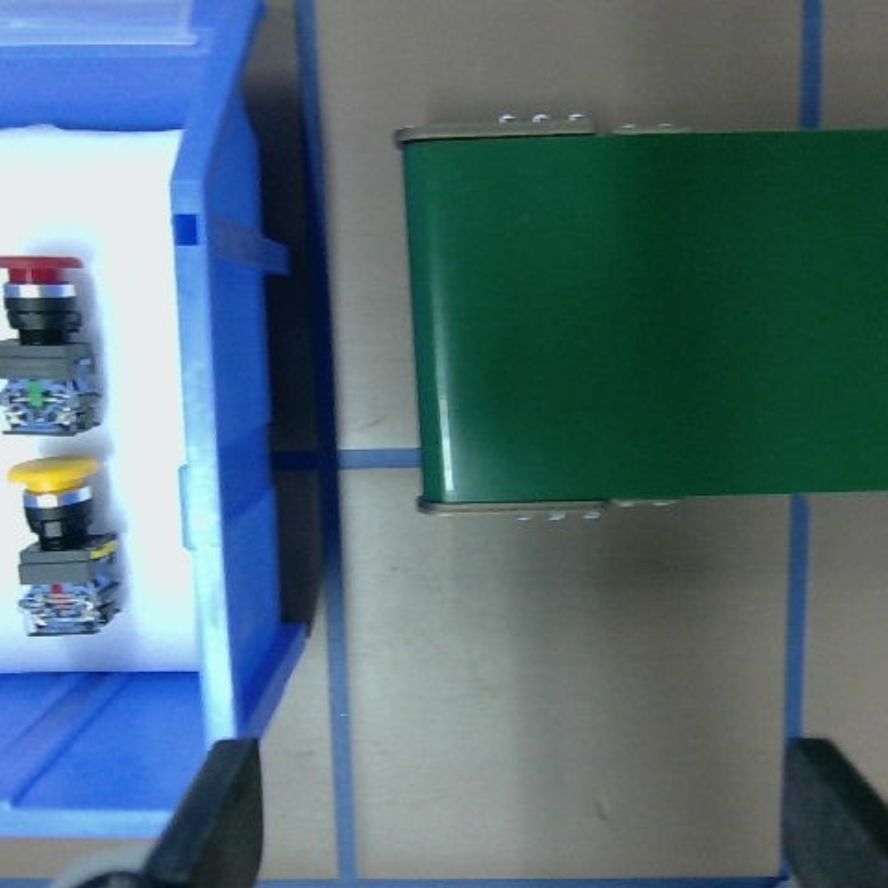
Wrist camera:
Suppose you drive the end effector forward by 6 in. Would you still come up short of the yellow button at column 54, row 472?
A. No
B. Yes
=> B.
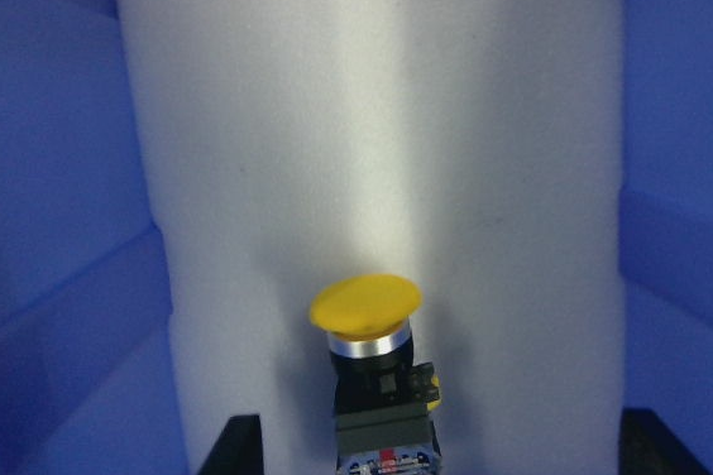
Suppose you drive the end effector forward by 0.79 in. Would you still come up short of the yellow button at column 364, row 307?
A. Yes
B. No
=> A.
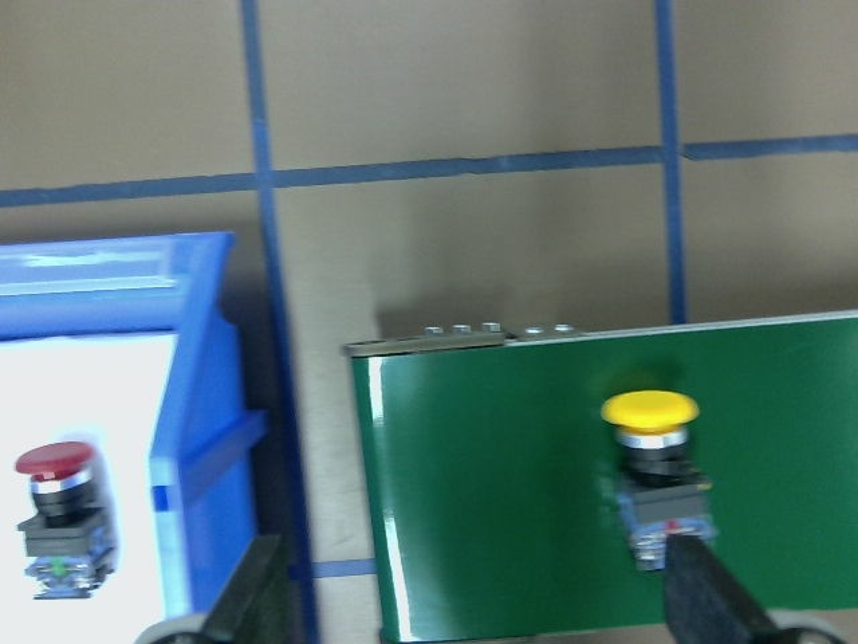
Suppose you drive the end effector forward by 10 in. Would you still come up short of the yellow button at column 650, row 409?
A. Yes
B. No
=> B.
